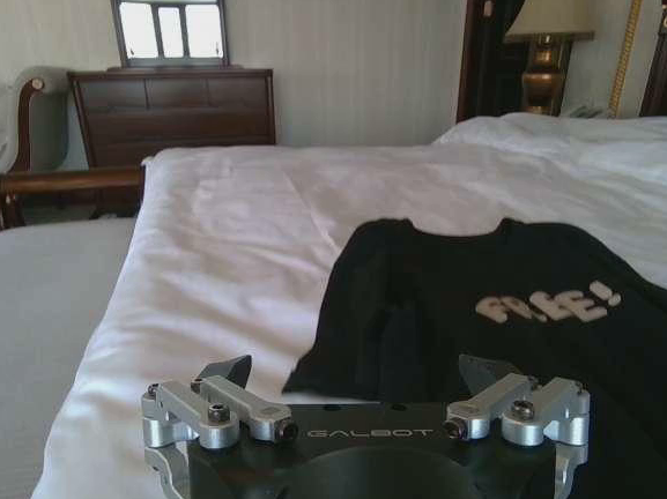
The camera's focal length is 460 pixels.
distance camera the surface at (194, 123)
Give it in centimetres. About 279.0 cm.
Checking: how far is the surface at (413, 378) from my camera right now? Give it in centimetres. Approximately 34.1 cm.
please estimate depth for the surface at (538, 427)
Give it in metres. 0.126 m, roughly.
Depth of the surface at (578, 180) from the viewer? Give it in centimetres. Close to 105.6 cm.
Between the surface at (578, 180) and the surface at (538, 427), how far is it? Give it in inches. Around 42.6 in.
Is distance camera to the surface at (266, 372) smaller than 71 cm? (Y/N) Y
